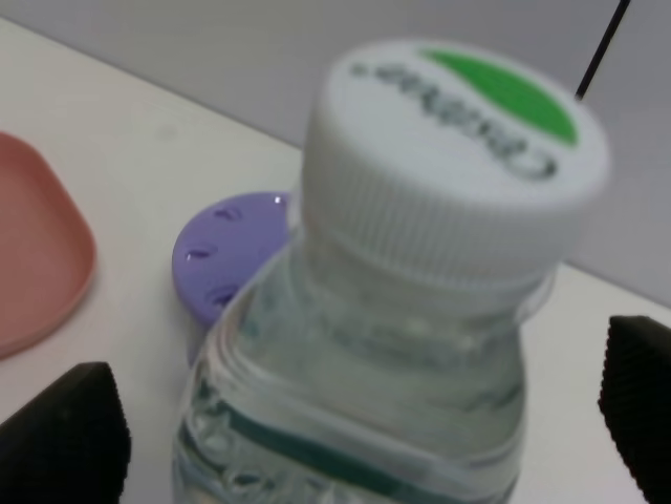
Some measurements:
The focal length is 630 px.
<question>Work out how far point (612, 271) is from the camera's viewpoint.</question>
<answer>345mm, roughly.</answer>
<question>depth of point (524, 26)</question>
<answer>292mm or so.</answer>
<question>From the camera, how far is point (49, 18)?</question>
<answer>The camera is 429mm from point (49, 18).</answer>
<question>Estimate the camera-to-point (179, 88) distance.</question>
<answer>That's 410mm.</answer>
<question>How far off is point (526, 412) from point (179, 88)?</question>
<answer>About 287mm apart.</answer>
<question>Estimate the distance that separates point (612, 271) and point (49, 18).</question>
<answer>It comes to 390mm.</answer>
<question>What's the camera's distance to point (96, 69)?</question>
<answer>It's about 420mm away.</answer>
